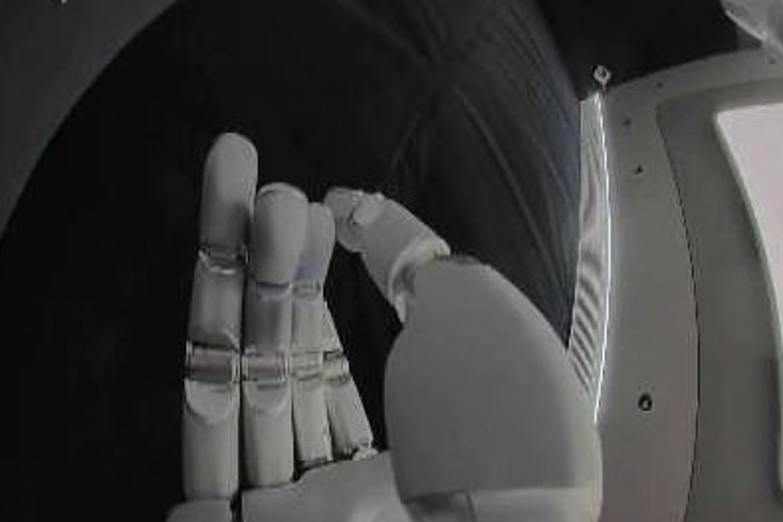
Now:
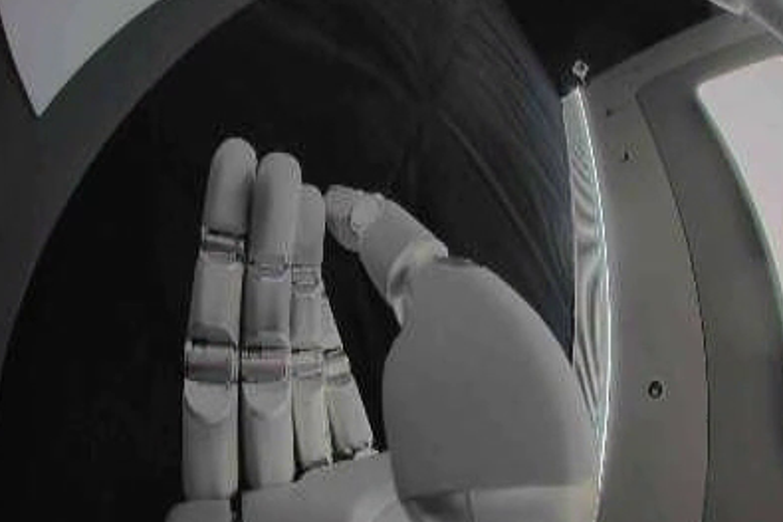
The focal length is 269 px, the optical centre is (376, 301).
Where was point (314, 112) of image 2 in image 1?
[331, 68]
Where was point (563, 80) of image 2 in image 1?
[584, 83]
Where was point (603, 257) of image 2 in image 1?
[607, 265]
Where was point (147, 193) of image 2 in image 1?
[155, 126]
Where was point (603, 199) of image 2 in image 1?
[612, 208]
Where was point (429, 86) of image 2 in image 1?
[449, 62]
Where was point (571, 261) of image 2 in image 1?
[575, 263]
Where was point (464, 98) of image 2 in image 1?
[483, 81]
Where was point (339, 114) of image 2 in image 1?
[357, 74]
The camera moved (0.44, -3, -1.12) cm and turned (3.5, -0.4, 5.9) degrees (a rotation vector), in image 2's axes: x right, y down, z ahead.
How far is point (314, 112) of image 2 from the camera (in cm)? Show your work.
Match in image 1: (331, 68)
Lens distortion: too large to triangulate
Estimated depth ≈ 59.4 cm
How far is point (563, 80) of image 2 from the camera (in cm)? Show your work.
Match in image 1: (584, 83)
Lens distortion: too large to triangulate
Estimated depth ≈ 177.6 cm
